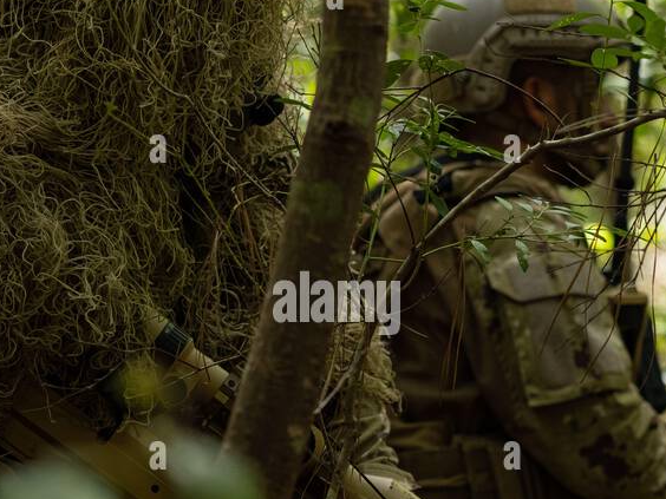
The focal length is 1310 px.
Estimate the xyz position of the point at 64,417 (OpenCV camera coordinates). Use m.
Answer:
(-0.52, 0.32, 2.51)

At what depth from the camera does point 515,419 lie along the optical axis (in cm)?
352

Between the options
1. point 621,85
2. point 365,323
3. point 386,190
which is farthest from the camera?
point 621,85

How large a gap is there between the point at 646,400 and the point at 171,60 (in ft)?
6.33

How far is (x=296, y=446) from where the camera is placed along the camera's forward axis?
1579 millimetres

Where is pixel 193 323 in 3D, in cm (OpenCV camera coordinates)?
(-29, 15, 267)

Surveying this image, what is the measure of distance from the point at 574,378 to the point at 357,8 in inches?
79.7

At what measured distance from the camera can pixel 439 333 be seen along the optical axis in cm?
366

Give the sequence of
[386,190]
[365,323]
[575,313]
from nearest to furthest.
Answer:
[365,323] < [386,190] < [575,313]

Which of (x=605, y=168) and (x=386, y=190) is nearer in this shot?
(x=386, y=190)

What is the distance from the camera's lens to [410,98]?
2.53 meters

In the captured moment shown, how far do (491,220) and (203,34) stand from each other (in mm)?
1238

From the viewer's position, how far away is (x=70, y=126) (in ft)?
8.33

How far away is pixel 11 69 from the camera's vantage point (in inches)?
105

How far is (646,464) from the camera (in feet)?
11.6

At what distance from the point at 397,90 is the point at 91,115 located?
2.15ft

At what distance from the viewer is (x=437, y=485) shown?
3.57 meters

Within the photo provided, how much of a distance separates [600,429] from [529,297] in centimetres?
41

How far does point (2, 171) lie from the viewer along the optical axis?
7.95ft

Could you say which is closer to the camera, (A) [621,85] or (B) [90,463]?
(B) [90,463]

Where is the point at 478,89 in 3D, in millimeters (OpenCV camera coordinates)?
(419, -458, 3797)

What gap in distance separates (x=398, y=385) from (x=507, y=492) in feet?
1.39
